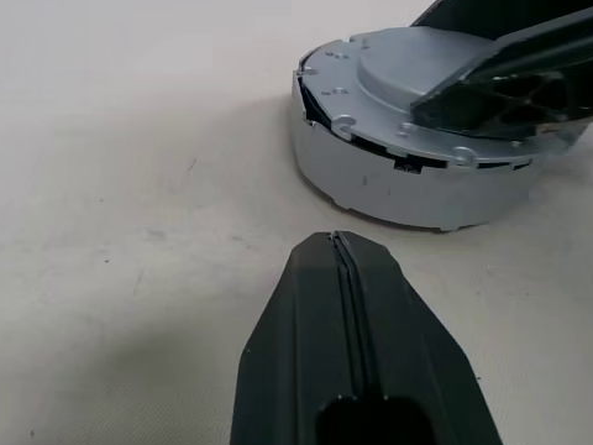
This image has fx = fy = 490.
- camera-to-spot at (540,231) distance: 0.16 m
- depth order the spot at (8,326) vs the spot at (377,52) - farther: the spot at (377,52)
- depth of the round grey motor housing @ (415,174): 0.14 m
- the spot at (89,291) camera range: 0.13 m
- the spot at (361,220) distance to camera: 0.16 m
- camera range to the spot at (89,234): 0.15 m
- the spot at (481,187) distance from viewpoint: 0.14 m
